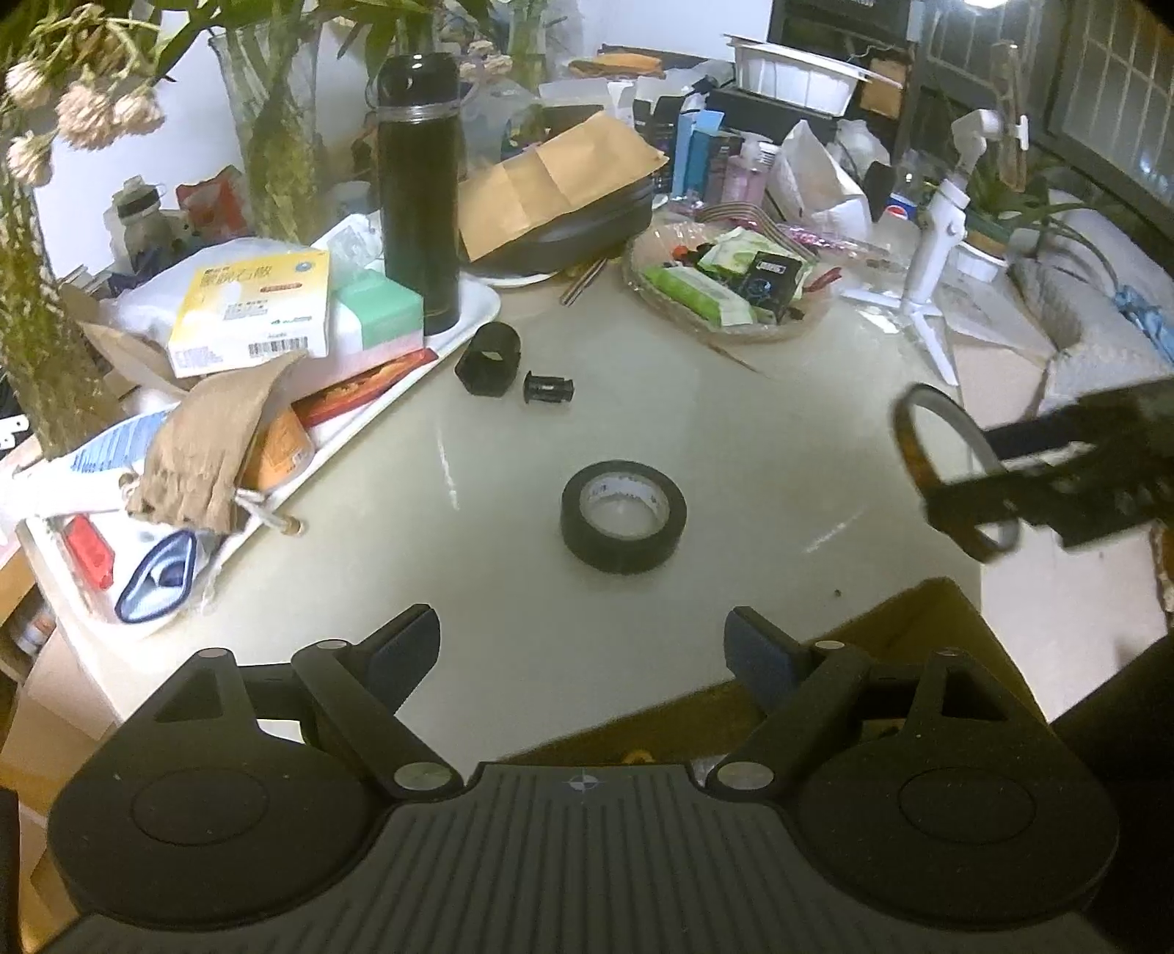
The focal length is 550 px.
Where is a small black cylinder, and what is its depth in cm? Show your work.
Pixel: (549, 387)
Edges: (523, 386), (573, 395)
Apparent size = √((573 - 523)² + (395 - 386)²) = 51 px
Actual size ≈ 3.7 cm
Depth = focal length · actual size / apparent size = 550 · 3.7 / 51 = 39.9 cm
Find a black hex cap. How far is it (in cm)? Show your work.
Pixel: (489, 361)
Edges: (474, 395), (509, 325)
Apparent size = √((509 - 474)² + (395 - 325)²) = 78 px
Actual size ≈ 6.0 cm
Depth = focal length · actual size / apparent size = 550 · 6.0 / 78 = 42.3 cm
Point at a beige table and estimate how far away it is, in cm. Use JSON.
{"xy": [772, 440], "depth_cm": 39.7}
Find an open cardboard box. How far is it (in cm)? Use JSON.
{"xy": [933, 617], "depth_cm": 22.9}
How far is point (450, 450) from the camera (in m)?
0.36
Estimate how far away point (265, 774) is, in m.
0.06
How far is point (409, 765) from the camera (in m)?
0.06
